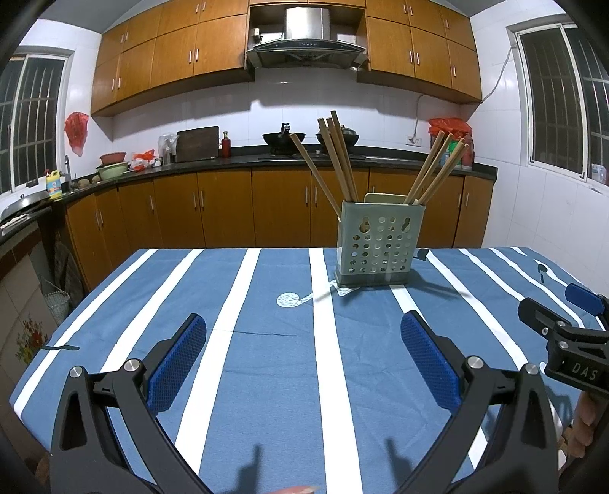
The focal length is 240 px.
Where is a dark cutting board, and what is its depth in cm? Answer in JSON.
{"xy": [195, 144], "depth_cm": 178.8}
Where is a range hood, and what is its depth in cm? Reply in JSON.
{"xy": [307, 45], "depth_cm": 118.6}
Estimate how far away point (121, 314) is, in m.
0.278
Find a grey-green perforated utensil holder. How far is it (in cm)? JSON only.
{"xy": [379, 228], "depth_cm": 34.3}
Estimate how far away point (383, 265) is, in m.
0.372
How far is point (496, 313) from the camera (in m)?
0.286
